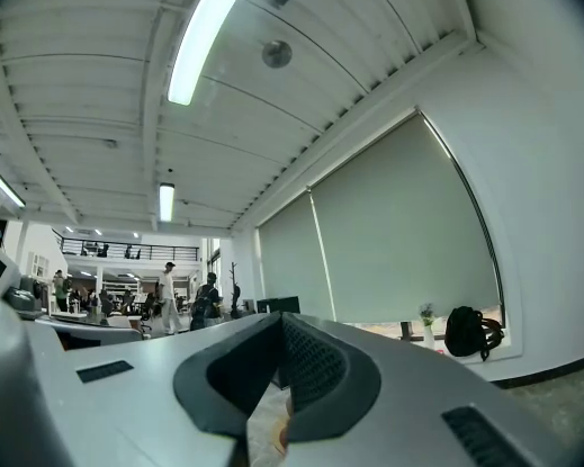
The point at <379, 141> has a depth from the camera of 1644 millimeters.
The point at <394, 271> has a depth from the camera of 1488 millimeters.
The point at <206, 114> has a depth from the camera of 1385 millimeters.
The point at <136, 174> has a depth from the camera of 1817 millimeters.
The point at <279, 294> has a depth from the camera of 2955 millimeters.
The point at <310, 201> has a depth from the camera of 2500 millimeters.
